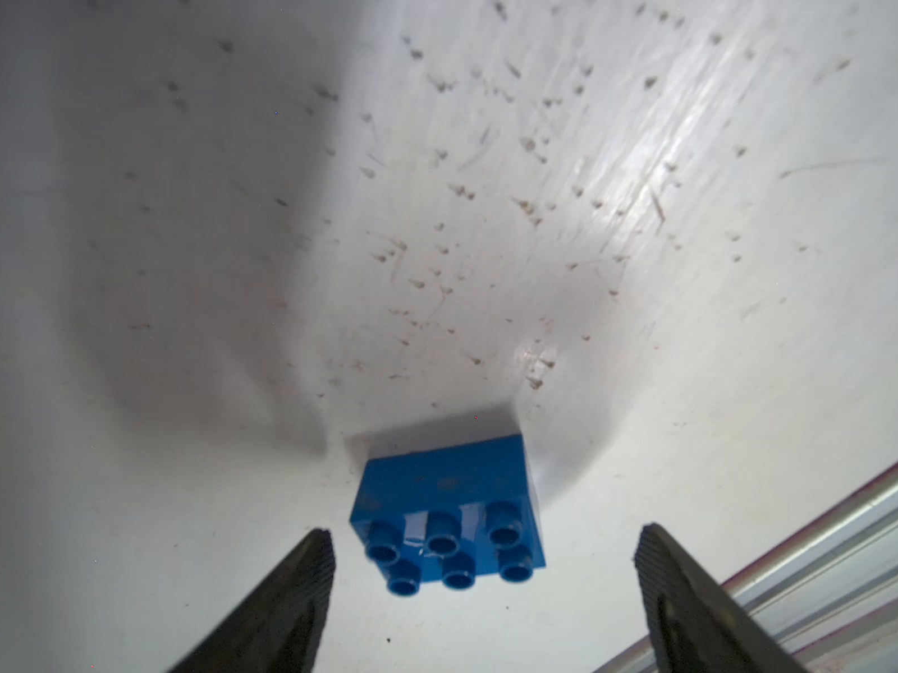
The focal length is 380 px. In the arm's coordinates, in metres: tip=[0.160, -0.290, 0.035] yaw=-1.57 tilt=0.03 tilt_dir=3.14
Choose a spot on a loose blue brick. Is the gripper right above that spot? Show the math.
Loose blue brick: at (448, 496)
Going straight down, the gripper lands at: (480, 534)
Error right in the picture ~ -0.008 m
Error up in the picture ~ 0.007 m
Picture right, in the arm's axes = (cos(yaw), sin(yaw)) = (cos(-1.57), sin(-1.57)) = (0.001, -1.000)
Picture up, in the arm's axes = (-sin(yaw), cos(yaw)) = (1.000, 0.001)
Move = error right * picture right + error up * picture up = -0.008 * (0.001, -1.000) + 0.007 * (1.000, 0.001) = (0.007, 0.008) m
New position = tip + move = (0.160, -0.290) + (0.007, 0.008) = (0.167, -0.282) m
Length of the move = sqrt(0.007**2 + 0.008**2) = 0.011 m
Lined up (within 0.02 m)? 0.011 < 0.02, so yes
